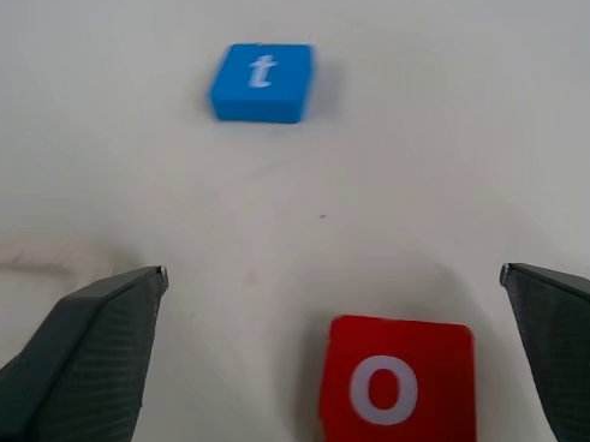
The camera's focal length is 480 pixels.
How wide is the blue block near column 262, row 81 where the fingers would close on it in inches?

Roughly 1.3 inches

